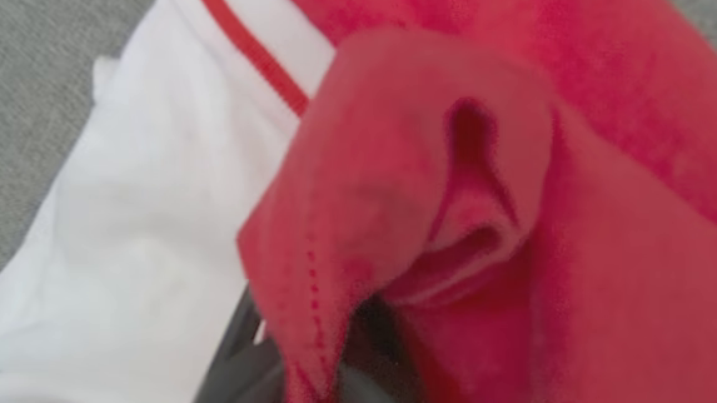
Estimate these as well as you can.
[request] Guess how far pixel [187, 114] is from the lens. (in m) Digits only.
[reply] 0.103
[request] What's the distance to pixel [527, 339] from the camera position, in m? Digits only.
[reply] 0.090
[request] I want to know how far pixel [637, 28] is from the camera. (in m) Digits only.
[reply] 0.092
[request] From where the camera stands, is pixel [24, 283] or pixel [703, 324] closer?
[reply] pixel [703, 324]
